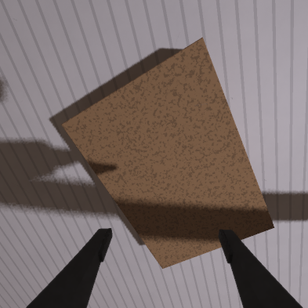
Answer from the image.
[request] Give the two-axis move, ignoring depth, that centers the gripper on the box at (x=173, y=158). Roughly is fine. Write numbers in words.
[reply] Ten millimetres to the right; three millimetres up.
[request] Would the gripper still be short of the box after advancing 110 millimetres in the direction it points? Return a boolean.
[reply] True
